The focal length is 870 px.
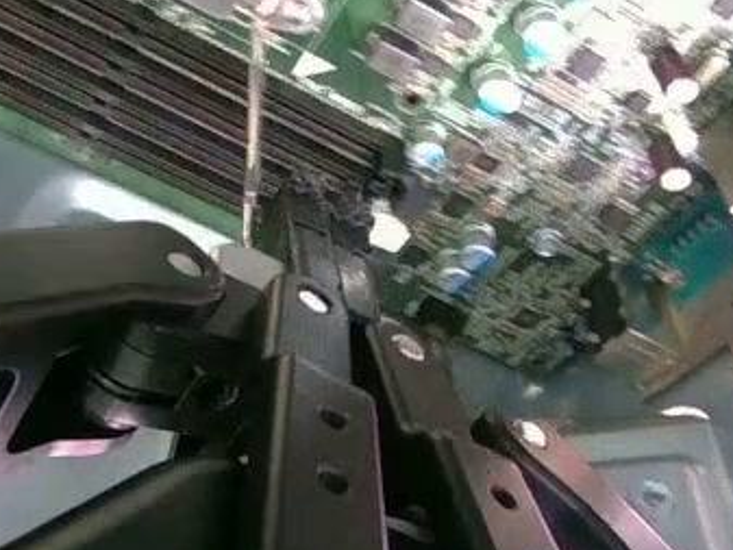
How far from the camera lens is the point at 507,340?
0.246 m

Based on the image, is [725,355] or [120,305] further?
[725,355]

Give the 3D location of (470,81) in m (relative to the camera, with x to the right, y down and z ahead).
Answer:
(0.022, -0.042, 0.194)

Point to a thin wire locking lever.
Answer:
(255,105)

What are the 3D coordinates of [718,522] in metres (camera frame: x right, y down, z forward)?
(0.068, 0.048, 0.177)

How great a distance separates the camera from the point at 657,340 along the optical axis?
0.697 feet

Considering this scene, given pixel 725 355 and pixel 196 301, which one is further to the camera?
pixel 725 355

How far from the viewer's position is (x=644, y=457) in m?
0.189

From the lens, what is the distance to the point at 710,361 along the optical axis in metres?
0.205

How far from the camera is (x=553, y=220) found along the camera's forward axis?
8.62 inches

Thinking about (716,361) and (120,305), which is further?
(716,361)

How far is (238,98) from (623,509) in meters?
0.124

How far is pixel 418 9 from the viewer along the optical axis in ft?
0.577

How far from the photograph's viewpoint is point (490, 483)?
0.313ft

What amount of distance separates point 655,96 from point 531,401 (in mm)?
93

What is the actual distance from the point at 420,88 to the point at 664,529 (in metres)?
0.103

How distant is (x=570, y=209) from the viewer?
21.6 cm

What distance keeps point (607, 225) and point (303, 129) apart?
0.077 metres
